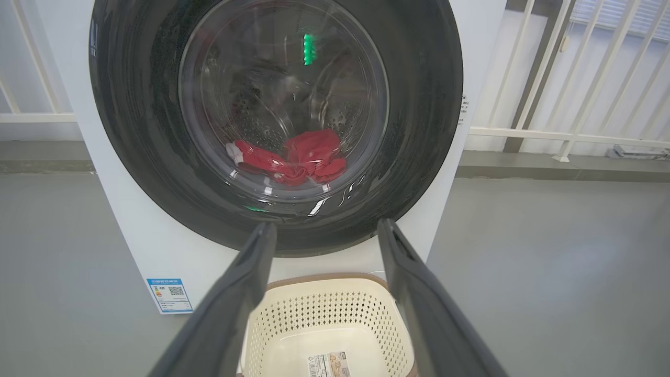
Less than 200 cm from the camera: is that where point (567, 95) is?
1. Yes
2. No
1.
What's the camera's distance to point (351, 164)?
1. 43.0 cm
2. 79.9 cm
1.
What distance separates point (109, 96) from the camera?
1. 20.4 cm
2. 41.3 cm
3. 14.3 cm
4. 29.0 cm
4.
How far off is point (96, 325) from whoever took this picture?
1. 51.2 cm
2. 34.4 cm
1.
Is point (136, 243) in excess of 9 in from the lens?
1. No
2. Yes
2.
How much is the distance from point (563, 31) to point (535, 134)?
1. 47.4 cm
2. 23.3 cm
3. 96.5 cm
1.
